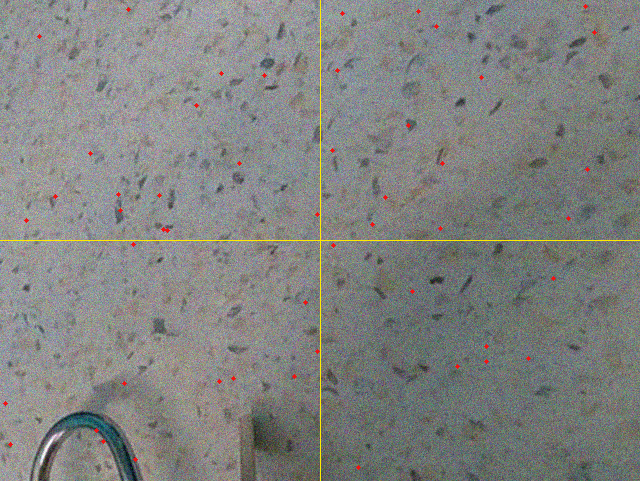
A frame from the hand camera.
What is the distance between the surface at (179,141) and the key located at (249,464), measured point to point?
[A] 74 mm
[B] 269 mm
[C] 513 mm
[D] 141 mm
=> [A]
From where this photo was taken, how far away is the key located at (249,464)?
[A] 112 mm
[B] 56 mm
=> [A]
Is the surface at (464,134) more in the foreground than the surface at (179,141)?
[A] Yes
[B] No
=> [A]
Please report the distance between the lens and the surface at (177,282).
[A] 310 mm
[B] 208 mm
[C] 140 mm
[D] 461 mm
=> [C]
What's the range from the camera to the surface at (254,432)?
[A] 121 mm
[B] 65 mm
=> [A]
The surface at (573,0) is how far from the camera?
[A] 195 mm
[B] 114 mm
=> [B]
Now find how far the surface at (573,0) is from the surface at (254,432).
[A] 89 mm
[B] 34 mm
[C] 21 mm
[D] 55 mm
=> [A]
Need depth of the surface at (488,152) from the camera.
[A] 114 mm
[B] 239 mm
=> [A]
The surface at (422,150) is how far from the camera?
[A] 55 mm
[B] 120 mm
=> [B]
